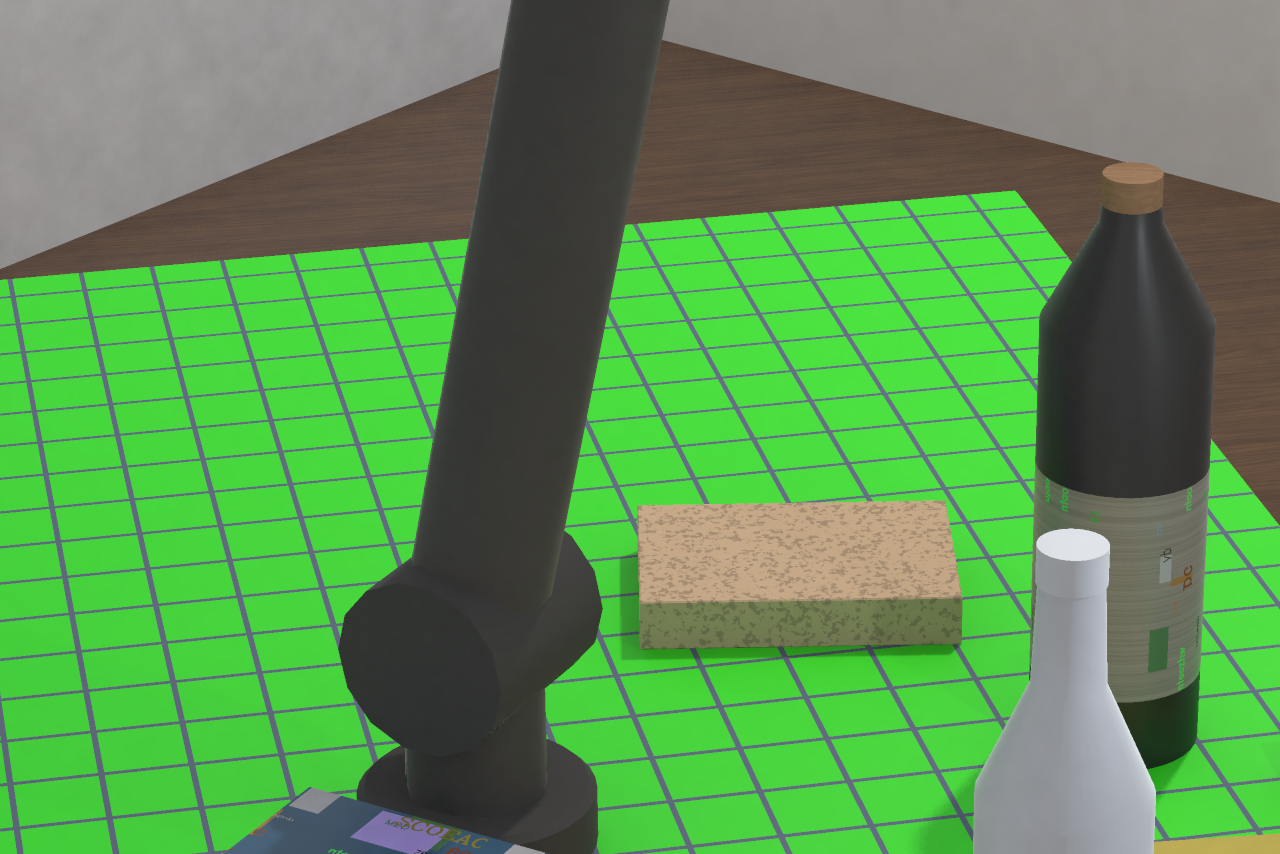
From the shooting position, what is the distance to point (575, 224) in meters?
1.927

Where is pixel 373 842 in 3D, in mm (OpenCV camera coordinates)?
(-126, 196, 2012)

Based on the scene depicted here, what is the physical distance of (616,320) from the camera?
273.1cm

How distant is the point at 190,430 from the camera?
2585 mm

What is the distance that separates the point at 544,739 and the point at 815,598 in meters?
0.259

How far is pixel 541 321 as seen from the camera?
1.951 m

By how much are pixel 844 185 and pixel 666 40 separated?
0.574m

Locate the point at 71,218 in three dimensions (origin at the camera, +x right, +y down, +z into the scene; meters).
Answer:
(-0.669, -0.245, 5.026)

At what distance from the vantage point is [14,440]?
101.38 inches

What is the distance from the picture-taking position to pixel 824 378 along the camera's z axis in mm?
2644

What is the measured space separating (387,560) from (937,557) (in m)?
0.315

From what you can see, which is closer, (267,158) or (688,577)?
(688,577)

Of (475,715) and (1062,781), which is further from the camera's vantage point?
(475,715)

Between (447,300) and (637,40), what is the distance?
35.03 inches

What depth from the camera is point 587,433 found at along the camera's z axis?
2.574 m

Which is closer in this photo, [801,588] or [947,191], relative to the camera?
[801,588]

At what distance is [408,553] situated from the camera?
2428mm
